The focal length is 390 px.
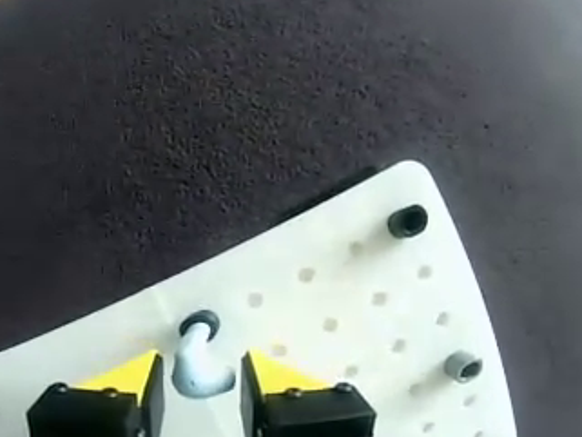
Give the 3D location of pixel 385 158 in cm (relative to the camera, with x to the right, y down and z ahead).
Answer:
(3.8, -2.3, 14.8)

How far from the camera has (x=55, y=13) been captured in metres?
0.14

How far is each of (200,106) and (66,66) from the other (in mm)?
69

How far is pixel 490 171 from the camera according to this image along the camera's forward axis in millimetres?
151

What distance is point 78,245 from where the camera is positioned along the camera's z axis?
136mm

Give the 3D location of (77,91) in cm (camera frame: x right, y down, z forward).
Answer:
(-9.1, -5.7, 14.2)

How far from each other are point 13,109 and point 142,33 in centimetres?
7.1

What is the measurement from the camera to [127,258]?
137 mm

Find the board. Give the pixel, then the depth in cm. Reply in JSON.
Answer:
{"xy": [381, 312], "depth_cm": 13.4}

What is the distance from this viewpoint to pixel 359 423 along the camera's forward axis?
0.247 feet

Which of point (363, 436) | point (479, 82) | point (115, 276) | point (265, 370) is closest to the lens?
point (363, 436)

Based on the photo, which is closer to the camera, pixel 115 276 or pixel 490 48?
pixel 115 276

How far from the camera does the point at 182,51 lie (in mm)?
147

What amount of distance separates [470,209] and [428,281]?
0.04 meters

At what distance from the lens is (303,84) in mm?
149

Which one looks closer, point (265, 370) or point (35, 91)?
point (265, 370)

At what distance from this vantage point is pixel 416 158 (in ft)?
0.49

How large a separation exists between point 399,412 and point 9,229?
0.18 m

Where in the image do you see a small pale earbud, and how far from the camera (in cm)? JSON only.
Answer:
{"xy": [193, 359], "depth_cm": 9.2}
